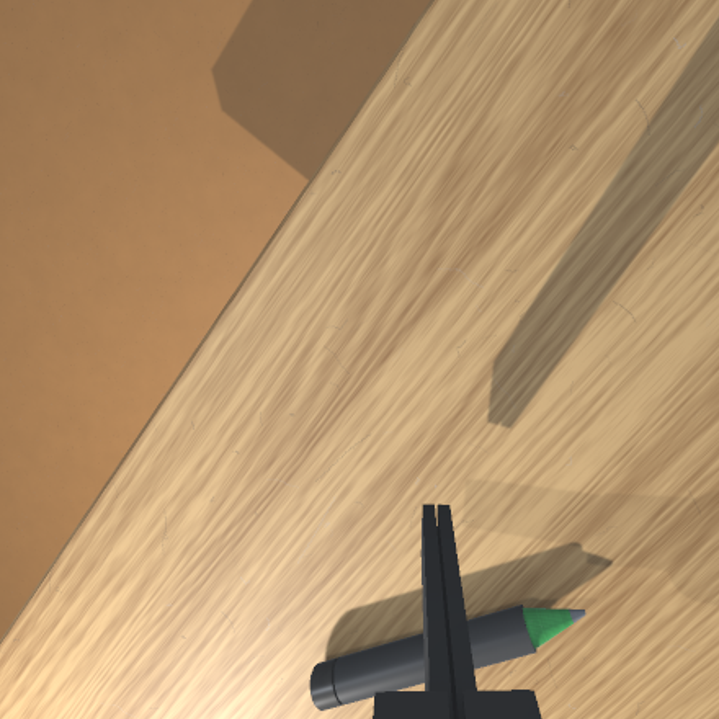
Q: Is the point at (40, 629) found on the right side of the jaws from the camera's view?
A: nope
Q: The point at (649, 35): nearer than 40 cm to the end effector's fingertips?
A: yep
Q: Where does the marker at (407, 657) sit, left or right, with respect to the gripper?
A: left
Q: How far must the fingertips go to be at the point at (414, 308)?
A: 8.1 cm
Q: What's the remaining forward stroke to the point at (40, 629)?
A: 3.8 cm
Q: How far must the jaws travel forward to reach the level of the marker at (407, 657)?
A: 0.6 cm
